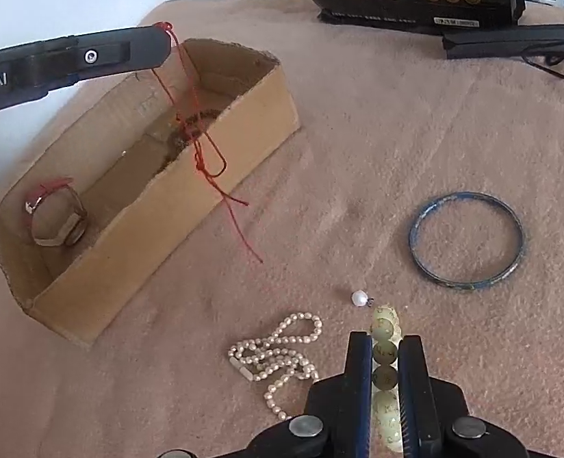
### Distance from pixel (349,313) to pixel (91,84) in inches?
21.3 in

### Depth estimate for pixel (164,246), please. I need it in inches.
11.6 in

### Q: distance between pixel (355,3) and pixel (337,165) in inches?
8.7 in

### Checking: how far is pixel (503,96) from pixel (344,211) in inches?
6.6 in

### As seen in the photo, which lies farther from the camera: pixel (355,3) or pixel (349,313)?
pixel (355,3)

